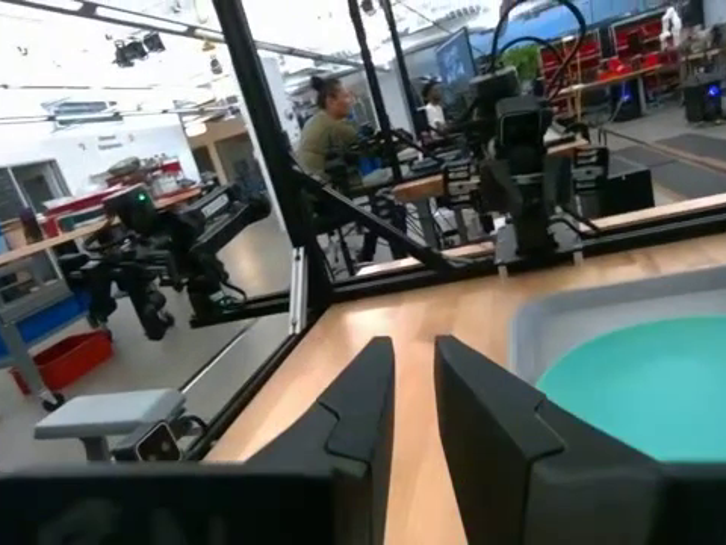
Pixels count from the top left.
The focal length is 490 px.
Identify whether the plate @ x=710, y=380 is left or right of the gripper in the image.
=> Right.
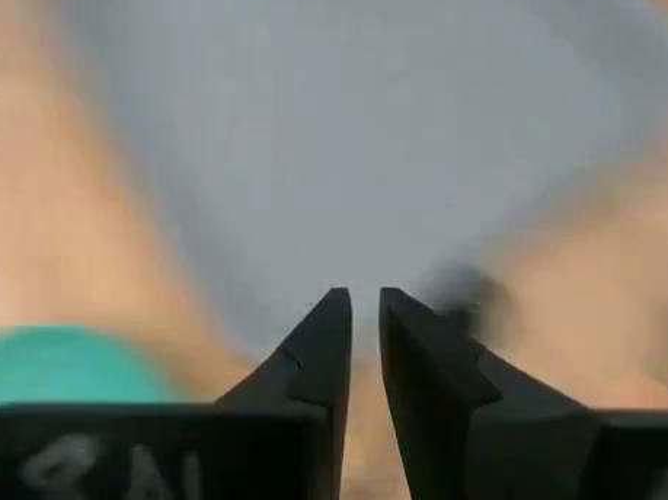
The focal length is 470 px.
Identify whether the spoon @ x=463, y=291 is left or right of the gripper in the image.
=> Right.
